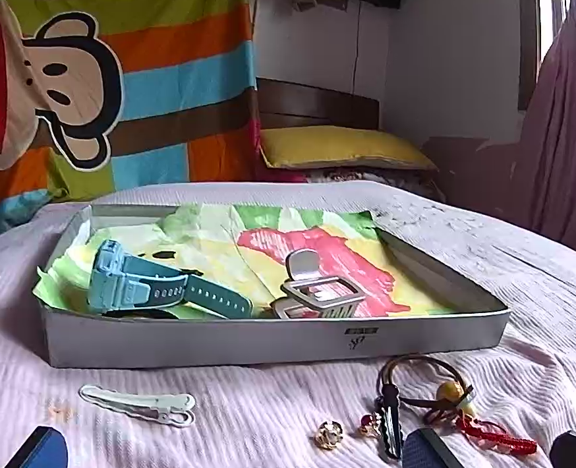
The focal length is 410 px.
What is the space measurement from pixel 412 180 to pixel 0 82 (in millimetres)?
1549

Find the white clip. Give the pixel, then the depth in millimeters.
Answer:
(140,405), 168 millimeters

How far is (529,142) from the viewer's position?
114.5cm

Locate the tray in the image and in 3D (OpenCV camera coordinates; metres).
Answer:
(275, 346), at (-0.007, 0.063, 0.224)

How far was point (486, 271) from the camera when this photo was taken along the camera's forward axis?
440 mm

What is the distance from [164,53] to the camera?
1515 millimetres

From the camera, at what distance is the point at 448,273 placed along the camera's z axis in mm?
393

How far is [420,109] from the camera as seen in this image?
1.77m

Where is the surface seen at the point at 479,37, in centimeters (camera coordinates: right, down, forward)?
(78.6, -82.8, 138.6)

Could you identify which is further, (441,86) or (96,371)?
(441,86)

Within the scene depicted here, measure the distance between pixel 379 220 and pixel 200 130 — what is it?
112.1cm

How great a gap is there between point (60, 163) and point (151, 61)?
0.59 metres

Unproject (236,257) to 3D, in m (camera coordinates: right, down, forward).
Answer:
(-0.050, 0.023, 0.397)

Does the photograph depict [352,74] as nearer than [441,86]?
No

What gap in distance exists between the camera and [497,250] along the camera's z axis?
0.51 meters

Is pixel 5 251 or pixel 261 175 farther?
pixel 261 175

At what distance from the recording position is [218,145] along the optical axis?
1.54m

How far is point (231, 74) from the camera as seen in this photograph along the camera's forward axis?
155.1 centimetres

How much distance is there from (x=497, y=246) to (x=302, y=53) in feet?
5.22
